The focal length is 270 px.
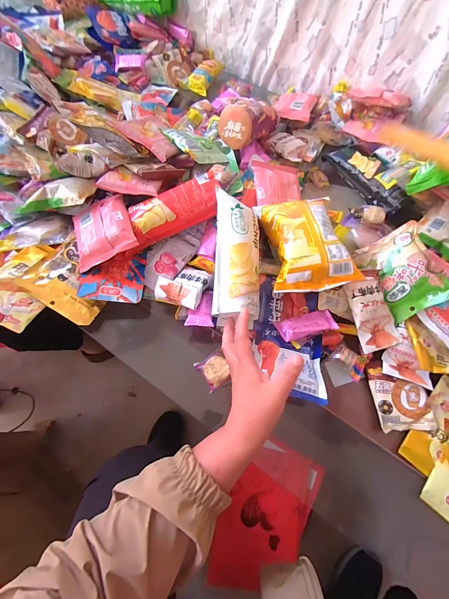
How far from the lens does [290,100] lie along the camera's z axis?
2.171ft

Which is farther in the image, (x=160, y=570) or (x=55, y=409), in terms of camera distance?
(x=55, y=409)

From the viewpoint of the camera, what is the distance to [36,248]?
1.594 feet

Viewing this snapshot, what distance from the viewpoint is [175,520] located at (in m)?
0.27

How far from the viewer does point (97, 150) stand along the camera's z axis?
1.575ft

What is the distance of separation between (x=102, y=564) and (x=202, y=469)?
11.9cm

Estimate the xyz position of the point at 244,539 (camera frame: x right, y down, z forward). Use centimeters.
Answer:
(4.6, 53.6, 60.5)

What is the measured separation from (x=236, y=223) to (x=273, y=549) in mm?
702

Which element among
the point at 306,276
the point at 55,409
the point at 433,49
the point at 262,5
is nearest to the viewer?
the point at 306,276

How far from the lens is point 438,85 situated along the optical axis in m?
0.56

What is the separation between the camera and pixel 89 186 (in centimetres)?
48.3

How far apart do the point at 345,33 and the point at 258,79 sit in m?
0.24

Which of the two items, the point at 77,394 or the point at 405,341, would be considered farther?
the point at 77,394

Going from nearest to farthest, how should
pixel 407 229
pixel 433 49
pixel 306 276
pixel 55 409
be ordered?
pixel 306 276, pixel 407 229, pixel 433 49, pixel 55 409

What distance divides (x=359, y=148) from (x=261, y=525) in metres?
0.87

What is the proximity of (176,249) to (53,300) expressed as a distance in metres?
0.23

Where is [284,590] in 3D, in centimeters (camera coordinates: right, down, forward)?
(6.6, 32.0, 29.8)

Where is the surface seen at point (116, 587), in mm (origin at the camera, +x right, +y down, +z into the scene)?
(-100, 266, 251)

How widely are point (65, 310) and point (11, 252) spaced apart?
0.582 ft

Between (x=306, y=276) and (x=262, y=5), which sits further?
(x=262, y=5)

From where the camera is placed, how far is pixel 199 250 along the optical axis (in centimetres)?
51.2

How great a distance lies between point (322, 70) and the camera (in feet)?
2.14

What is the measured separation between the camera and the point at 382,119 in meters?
0.59
